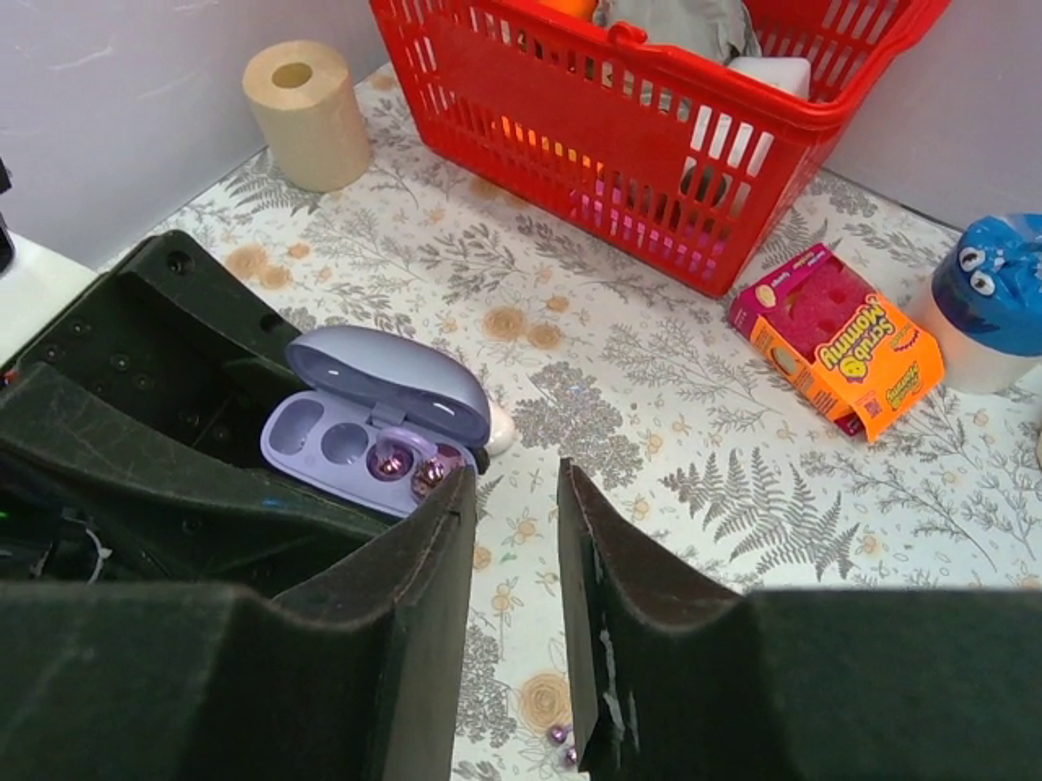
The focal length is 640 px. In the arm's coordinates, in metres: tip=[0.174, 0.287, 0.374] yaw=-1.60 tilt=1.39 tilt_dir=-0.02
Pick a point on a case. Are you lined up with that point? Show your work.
Case: at (375, 381)
Going straight down, the gripper lands at: (545, 669)
Offset right in the image ≈ -0.040 m
Offset up in the image ≈ 0.034 m
Image right, in the arm's axes = (cos(yaw), sin(yaw)) = (cos(-1.60), sin(-1.60)) = (-0.029, -1.000)
Image up, in the arm's axes = (-sin(yaw), cos(yaw)) = (1.000, -0.029)
Move = offset right · image right + offset up · image up = -0.040 · (-0.029, -1.000) + 0.034 · (1.000, -0.029) = (0.035, 0.039) m
Target = tip + move = (0.174, 0.287) + (0.035, 0.039) = (0.209, 0.326) m
Length of the move = √(0.035² + 0.039²) = 0.052 m
Lined up (within 0.02 m)? 0.052 ≥ 0.02, so no
